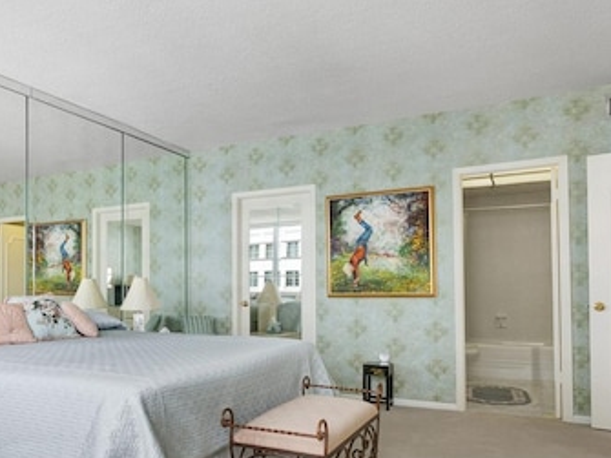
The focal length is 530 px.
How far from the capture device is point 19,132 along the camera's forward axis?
12.4ft

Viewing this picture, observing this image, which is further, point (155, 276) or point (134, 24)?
point (155, 276)

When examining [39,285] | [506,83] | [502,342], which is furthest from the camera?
[502,342]

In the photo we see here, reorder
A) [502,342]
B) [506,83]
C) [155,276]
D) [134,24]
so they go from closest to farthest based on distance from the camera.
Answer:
[134,24]
[506,83]
[155,276]
[502,342]

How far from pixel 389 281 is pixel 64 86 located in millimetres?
3215

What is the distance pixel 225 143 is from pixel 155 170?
0.81 metres

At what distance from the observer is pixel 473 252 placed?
8534 millimetres

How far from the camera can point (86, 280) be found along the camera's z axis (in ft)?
13.7

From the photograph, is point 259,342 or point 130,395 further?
point 259,342

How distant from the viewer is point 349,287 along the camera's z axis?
5180 mm

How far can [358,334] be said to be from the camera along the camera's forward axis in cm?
514

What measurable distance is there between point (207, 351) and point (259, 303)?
2.77m

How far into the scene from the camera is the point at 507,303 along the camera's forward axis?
27.0ft

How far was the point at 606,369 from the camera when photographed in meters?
4.31

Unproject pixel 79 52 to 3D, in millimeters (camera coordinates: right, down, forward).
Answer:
(-1463, -1139, 3355)

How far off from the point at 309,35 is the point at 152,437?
260 cm

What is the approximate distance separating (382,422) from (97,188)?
306cm

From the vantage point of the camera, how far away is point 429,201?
16.4 feet

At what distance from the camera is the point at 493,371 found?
7.47 m

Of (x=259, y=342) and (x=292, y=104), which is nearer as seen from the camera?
(x=259, y=342)

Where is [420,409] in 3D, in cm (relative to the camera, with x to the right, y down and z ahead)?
(97, 158, 477)

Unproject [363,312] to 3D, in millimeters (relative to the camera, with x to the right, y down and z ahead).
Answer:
(516, 802, 5146)

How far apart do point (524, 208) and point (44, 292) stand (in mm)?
6789
